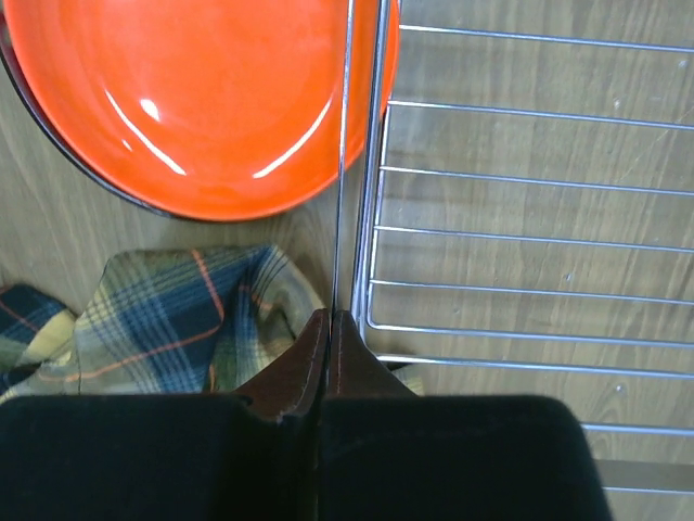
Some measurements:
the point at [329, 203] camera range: 24 centimetres
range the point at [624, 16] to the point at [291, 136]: 17 centimetres
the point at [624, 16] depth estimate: 20 centimetres
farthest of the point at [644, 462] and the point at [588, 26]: the point at [644, 462]
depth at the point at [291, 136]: 21 centimetres
